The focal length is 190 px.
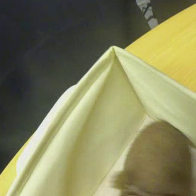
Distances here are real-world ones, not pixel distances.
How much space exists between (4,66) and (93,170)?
23.17 inches

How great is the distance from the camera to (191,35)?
379mm

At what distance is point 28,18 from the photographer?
584 mm

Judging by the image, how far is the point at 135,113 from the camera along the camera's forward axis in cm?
25.6

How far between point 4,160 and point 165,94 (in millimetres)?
942

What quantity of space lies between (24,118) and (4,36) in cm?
41.0

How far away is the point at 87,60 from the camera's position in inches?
32.28

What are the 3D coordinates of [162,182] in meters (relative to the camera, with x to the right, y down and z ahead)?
(0.065, 0.102, 0.174)

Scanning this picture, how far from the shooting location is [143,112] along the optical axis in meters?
0.270

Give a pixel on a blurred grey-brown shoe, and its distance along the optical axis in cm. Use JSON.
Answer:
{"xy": [157, 167], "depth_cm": 18.8}

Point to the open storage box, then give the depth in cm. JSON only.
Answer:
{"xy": [72, 153], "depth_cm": 19.0}

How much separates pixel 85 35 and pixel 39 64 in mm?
212

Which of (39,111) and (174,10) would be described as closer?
(174,10)

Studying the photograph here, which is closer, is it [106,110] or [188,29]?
[106,110]

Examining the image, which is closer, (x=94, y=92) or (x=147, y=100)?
(x=94, y=92)

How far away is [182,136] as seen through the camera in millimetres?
213

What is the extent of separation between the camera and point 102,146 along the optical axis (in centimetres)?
23.2

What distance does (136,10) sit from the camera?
0.773m

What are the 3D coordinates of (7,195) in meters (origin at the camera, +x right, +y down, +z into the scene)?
(-0.089, 0.091, 0.141)
